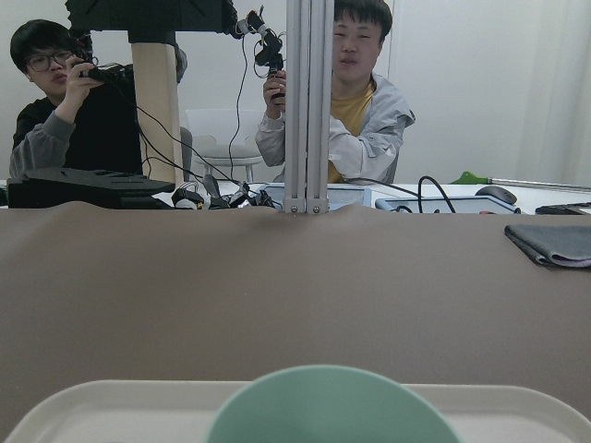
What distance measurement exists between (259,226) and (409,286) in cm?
24.2

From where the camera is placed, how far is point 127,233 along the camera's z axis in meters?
0.554

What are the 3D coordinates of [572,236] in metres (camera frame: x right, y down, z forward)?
(0.345, 0.016, 0.534)

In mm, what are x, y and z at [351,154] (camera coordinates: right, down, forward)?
(175, -220, 1361)

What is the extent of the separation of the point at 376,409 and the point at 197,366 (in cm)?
14.4

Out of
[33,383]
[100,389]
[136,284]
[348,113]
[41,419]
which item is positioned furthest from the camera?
[348,113]

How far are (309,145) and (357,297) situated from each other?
0.946 ft

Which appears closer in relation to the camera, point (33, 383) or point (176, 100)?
point (33, 383)

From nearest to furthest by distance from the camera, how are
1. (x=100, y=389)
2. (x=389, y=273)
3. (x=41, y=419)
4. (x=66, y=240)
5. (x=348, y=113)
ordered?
(x=41, y=419) < (x=100, y=389) < (x=389, y=273) < (x=66, y=240) < (x=348, y=113)

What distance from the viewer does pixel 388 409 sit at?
7.63 inches

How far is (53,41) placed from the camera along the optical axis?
4.352 feet

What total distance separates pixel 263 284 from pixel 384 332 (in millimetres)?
131

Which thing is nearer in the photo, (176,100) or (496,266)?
(496,266)

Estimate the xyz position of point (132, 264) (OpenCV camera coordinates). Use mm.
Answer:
(-175, 43, 460)

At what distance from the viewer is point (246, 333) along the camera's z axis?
0.335 metres

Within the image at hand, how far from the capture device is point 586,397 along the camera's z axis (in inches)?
10.69

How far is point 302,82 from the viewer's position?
0.600 meters

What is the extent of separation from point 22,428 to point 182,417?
8.1 centimetres

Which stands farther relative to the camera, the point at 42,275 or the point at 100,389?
the point at 42,275

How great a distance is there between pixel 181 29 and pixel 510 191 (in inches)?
40.47

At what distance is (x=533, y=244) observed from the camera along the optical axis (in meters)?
0.507

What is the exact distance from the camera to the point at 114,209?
2.242 ft

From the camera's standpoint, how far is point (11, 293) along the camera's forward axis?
392mm
